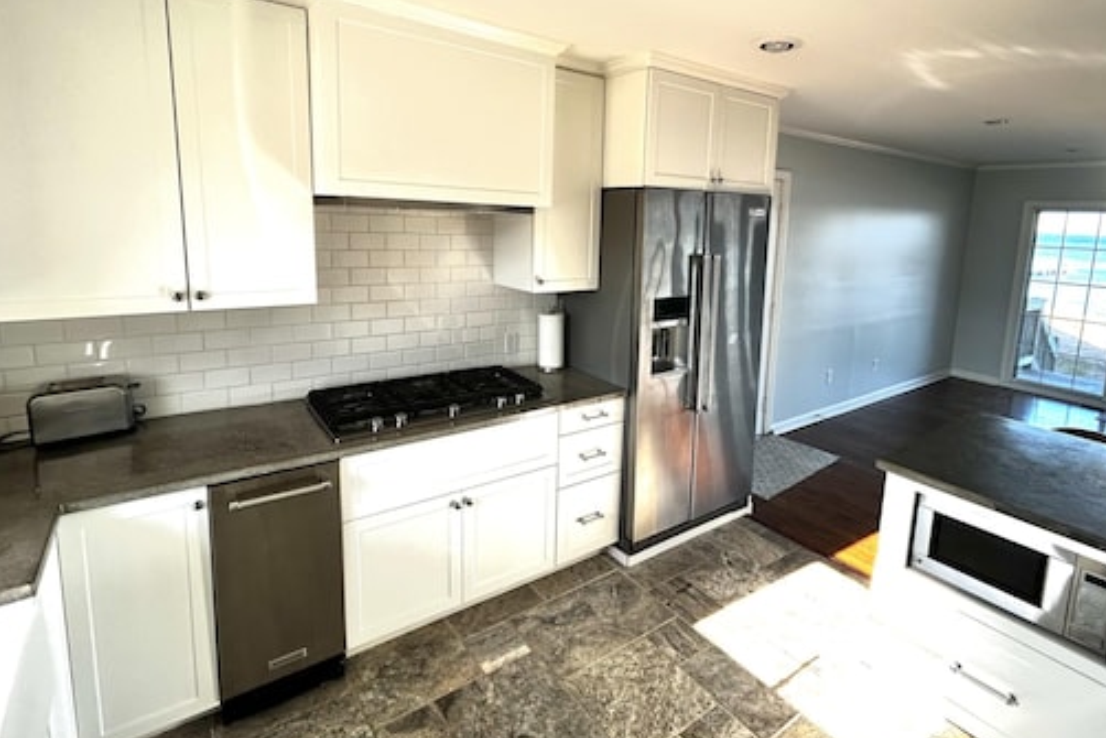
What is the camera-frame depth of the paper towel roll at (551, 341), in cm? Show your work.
Edges: (551, 311), (551, 371)
Actual size across the view ≈ 31.4 cm
Size in pixels = 371 - 311 = 60 px
Focal length ≈ 570 px
Distance = focal length · actual size / size in pixels = 570 · 31.4 / 60 = 298.3 cm
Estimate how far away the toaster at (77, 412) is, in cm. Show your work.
Edges: (27, 424), (142, 406)
Actual size across the view ≈ 38.8 cm
Size in pixels = √((142 - 27)² + (424 - 406)²) = 116 px
Distance = focal length · actual size / size in pixels = 570 · 38.8 / 116 = 190.7 cm
